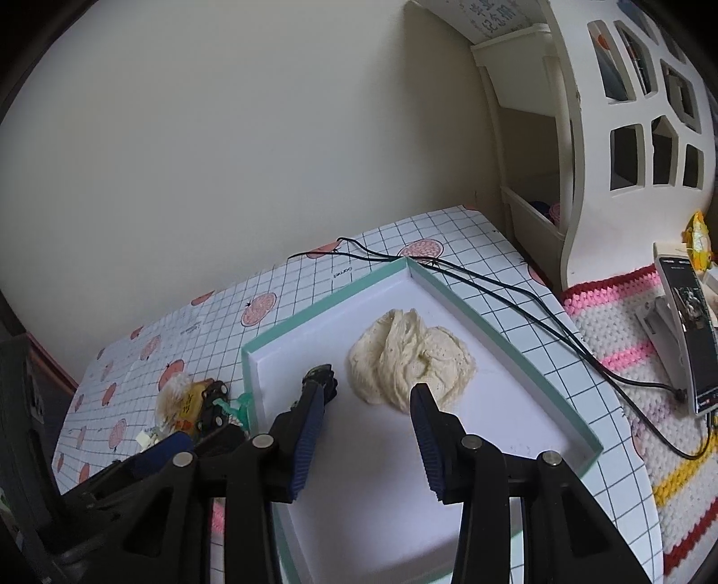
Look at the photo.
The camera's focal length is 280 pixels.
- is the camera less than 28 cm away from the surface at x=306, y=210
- nope
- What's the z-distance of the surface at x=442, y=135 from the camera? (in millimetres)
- 392 mm
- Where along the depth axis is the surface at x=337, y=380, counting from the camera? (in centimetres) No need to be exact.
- 26 cm
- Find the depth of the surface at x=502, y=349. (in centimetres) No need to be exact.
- 22 cm
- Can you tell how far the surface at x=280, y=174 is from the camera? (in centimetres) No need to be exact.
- 42 cm
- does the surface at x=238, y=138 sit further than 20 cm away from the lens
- yep
